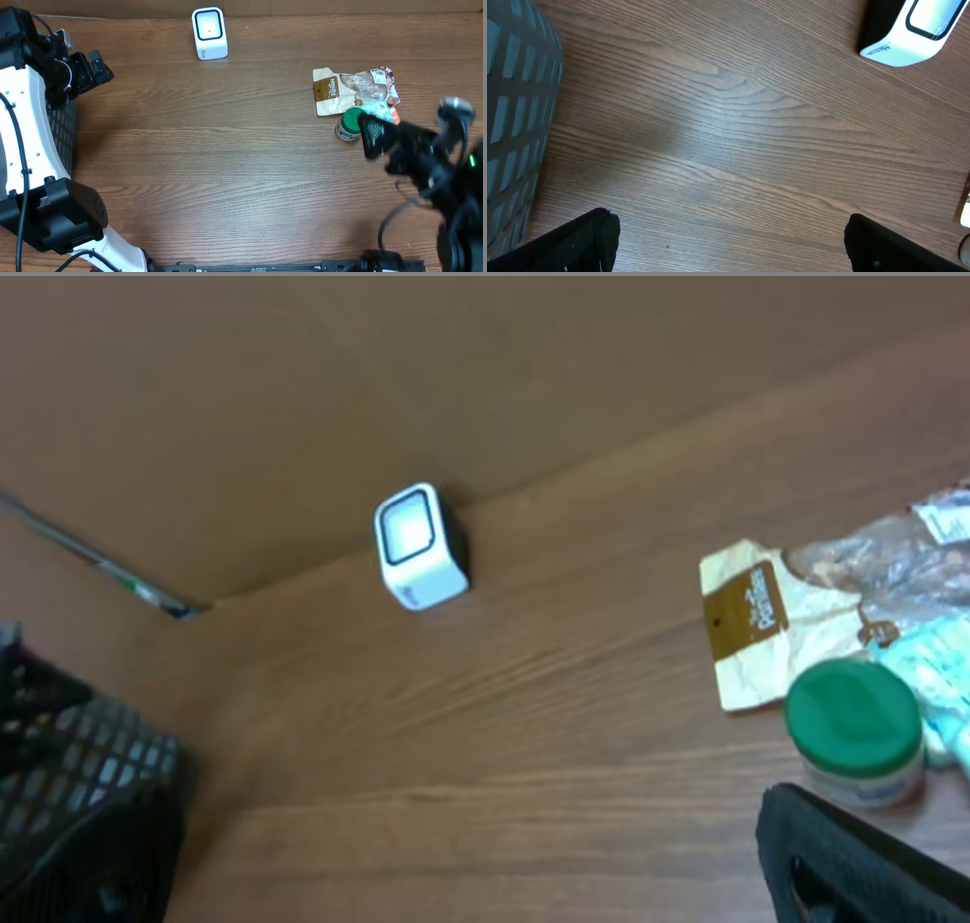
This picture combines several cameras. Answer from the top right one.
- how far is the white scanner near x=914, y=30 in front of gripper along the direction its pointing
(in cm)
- 26.0 cm.
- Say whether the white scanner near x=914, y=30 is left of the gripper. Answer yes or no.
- No.
